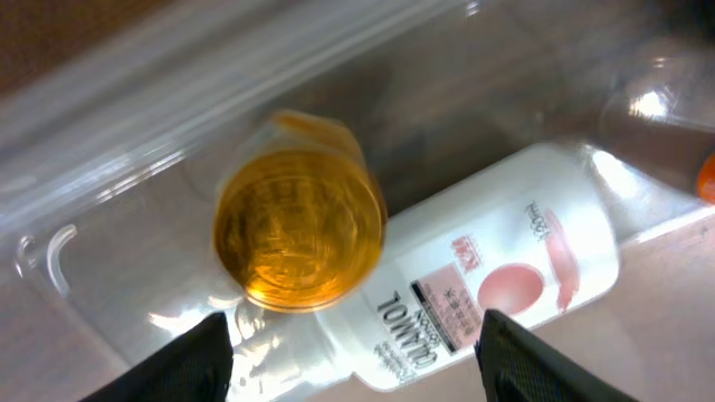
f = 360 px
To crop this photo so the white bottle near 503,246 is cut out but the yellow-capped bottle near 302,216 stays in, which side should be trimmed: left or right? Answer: Right.
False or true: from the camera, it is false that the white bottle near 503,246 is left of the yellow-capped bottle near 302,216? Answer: True.
